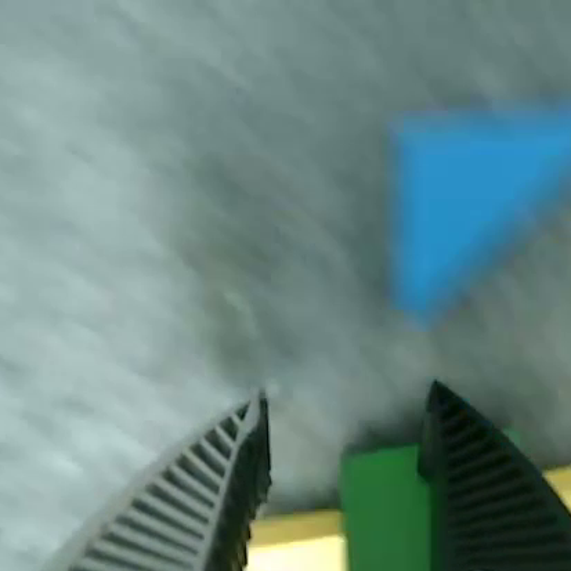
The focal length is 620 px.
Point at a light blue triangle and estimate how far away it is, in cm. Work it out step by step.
Pixel: (477, 173)
Endpoints: (416, 119), (527, 230)
Size in the image = sqrt((527 - 416)^2 + (230 - 119)^2) = 157 px
Actual size: about 2.7 cm
Depth = focal length * actual size / size in the image = 620 * 2.7 / 157 = 10.7 cm
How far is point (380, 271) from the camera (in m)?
0.11
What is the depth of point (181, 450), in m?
0.10
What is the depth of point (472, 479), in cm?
10.0
